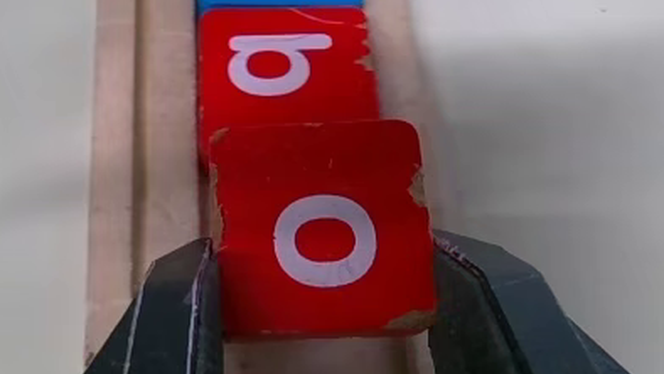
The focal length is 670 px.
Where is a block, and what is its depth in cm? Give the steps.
Position in the image: (324, 243)
Opposite edges: (219, 237), (428, 225)
Span in pixels = √((428 − 219)² + (237 − 225)²) = 209 px
True span ≈ 2.9 cm
Distance = focal length × true span ÷ span in pixels = 670 × 2.9 ÷ 209 = 9.3 cm
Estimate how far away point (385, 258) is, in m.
0.090
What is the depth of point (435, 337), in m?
0.090
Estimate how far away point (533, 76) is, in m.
0.124
